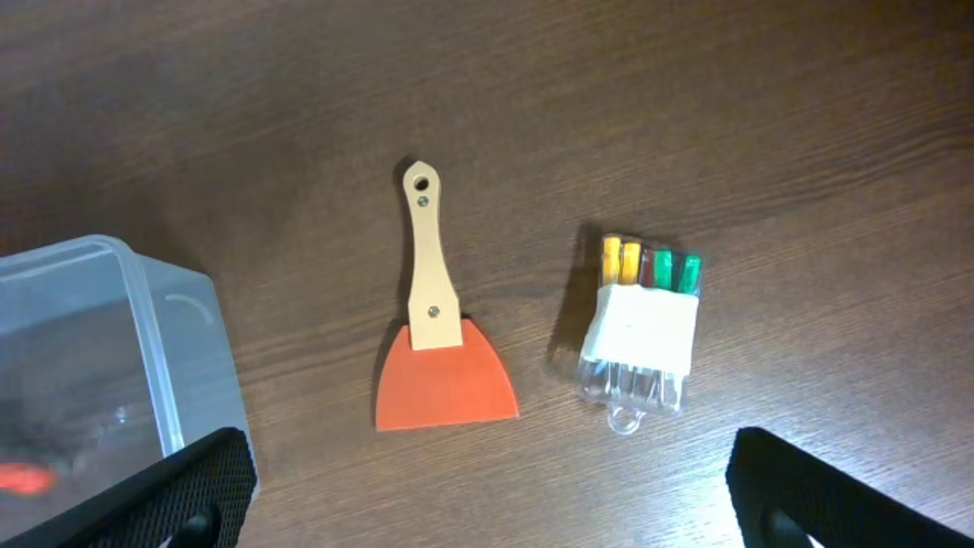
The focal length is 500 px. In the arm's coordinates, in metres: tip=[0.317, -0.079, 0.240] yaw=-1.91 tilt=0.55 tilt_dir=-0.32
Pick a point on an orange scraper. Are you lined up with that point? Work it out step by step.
Orange scraper: at (445, 382)
Where the gripper would land: (489, 366)
Error right in the image ≈ -0.030 m
Error up in the image ≈ -0.012 m
Image right, in the arm's axes = (cos(yaw), sin(yaw)) = (cos(-1.91), sin(-1.91)) = (-0.333, -0.943)
Image up, in the arm's axes = (-sin(yaw), cos(yaw)) = (0.943, -0.333)
Move = error right · image right + error up · image up = -0.030 · (-0.333, -0.943) + (-0.012) · (0.943, -0.333) = (-0.001, 0.032) m
Goal = tip + move = (0.317, -0.079) + (-0.001, 0.032) = (0.316, -0.047) m
Distance to move = √((-0.001)² + 0.032²) = 0.032 m
Lined up (within 0.02 m)? 0.032 ≥ 0.02, so no
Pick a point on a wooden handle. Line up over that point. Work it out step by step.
Wooden handle: at (434, 305)
Where the gripper would land: (489, 366)
Error right in the image ≈ -0.038 m
Error up in the image ≈ 0.041 m
Image right, in the arm's axes = (cos(yaw), sin(yaw)) = (cos(-1.91), sin(-1.91)) = (-0.333, -0.943)
Image up, in the arm's axes = (-sin(yaw), cos(yaw)) = (0.943, -0.333)
Move = error right · image right + error up · image up = -0.038 · (-0.333, -0.943) + 0.041 · (0.943, -0.333) = (0.051, 0.022) m
Goal = tip + move = (0.317, -0.079) + (0.051, 0.022) = (0.368, -0.057) m
Distance to move = √(0.051² + 0.022²) = 0.056 m
Lined up before moving (within 0.02 m)? 0.056 ≥ 0.02, so no
